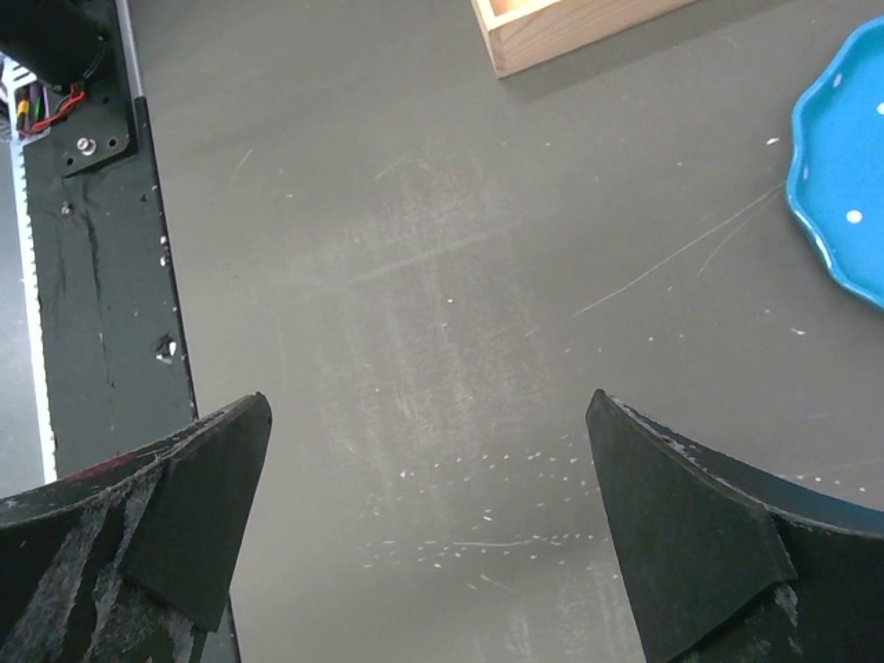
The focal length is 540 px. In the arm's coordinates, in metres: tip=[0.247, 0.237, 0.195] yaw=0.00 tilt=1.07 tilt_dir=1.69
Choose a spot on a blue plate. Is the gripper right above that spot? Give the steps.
Blue plate: pixel (843, 180)
Where the gripper would land: (494, 425)
Gap right in the image ≈ 0.195 m
Gap up in the image ≈ 0.132 m
Image right, in the arm's axes = (cos(yaw), sin(yaw)) = (cos(0.00), sin(0.00)) = (1.000, 0.000)
Image up, in the arm's axes = (-sin(yaw), cos(yaw)) = (0.000, 1.000)
Move = gap right · image right + gap up · image up = 0.195 · (1.000, 0.000) + 0.132 · (0.000, 1.000) = (0.195, 0.132) m
New position = tip + move = (0.247, 0.237) + (0.195, 0.132) = (0.442, 0.369) m
Distance to move = √(0.195² + 0.132²) = 0.235 m
Lined up (within 0.02 m)? 0.235 ≥ 0.02, so no
